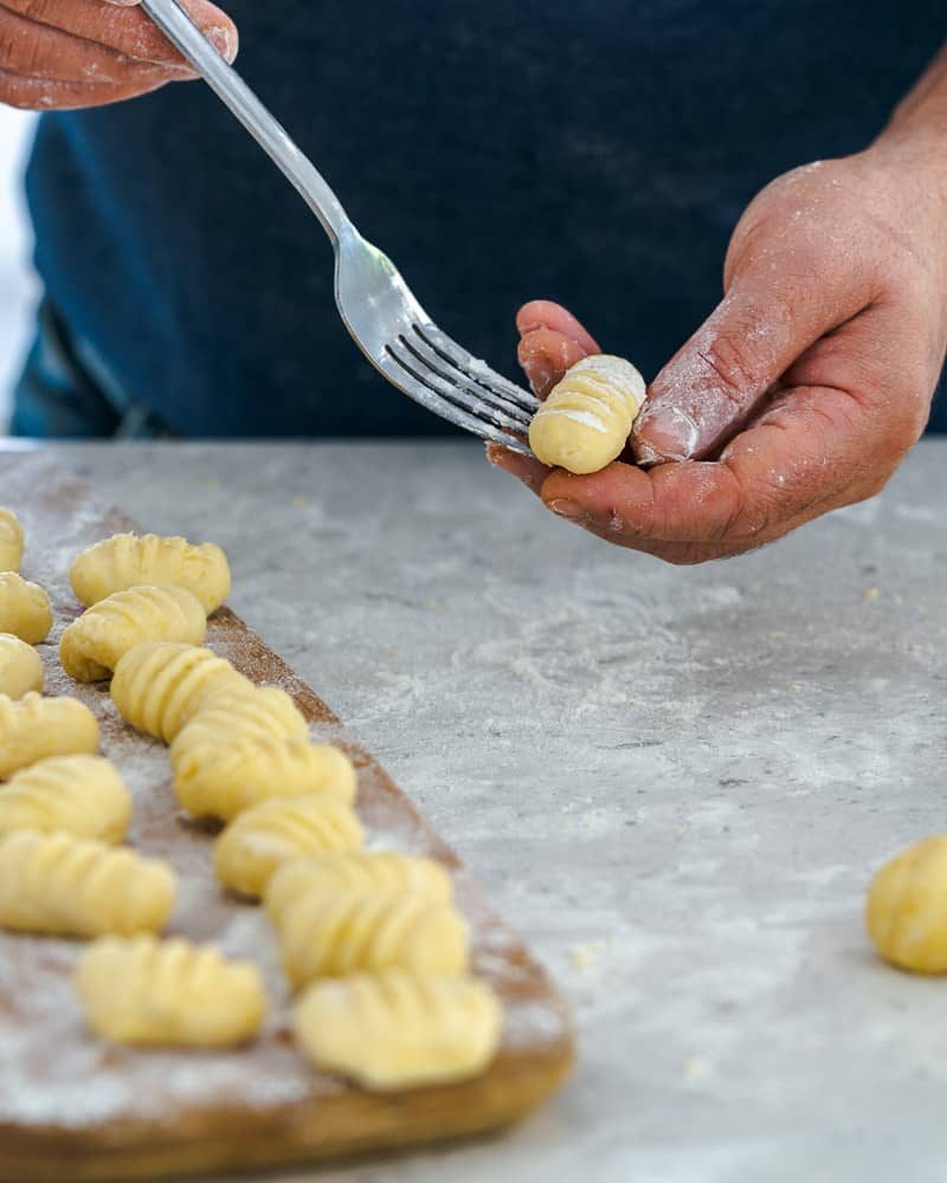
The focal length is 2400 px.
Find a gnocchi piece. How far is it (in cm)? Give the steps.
Location: (399, 1029)
Edges: (292, 1027), (501, 1029)
Span in the image = sqrt((501 - 292)**2 + (1029 - 1027)**2) = 209 px
Actual span ~ 3.5 cm
Distance = focal length * actual span / span in the image = 2400 * 3.5 / 209 = 40.2 cm
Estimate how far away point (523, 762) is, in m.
0.559
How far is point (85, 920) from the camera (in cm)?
44.5
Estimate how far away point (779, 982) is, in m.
0.458
